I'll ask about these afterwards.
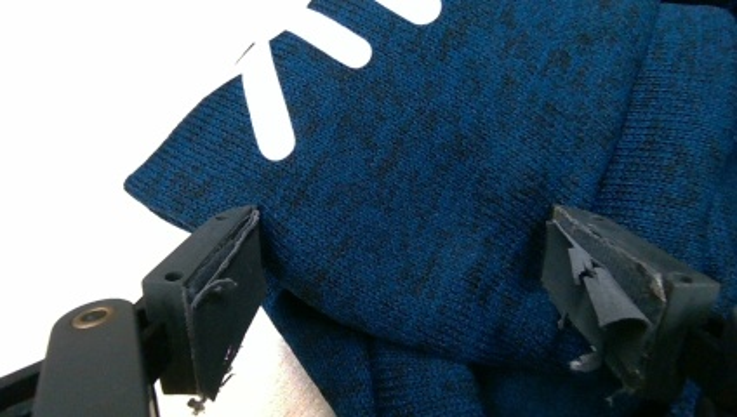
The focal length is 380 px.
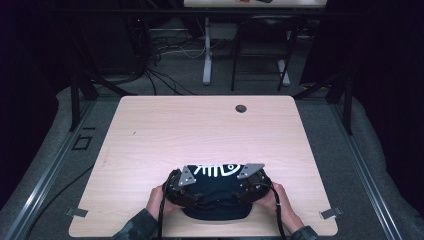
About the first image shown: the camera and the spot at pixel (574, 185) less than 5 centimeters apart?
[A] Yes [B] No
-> B
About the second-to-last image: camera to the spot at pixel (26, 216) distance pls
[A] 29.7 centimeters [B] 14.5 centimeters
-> B
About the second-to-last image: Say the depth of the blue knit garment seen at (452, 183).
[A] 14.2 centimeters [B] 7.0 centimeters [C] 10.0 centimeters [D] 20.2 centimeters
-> C
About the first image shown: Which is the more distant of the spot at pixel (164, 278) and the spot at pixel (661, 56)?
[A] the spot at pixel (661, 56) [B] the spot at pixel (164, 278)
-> A
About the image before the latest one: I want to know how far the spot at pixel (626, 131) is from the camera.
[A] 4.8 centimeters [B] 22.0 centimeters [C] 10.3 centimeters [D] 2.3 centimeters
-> C
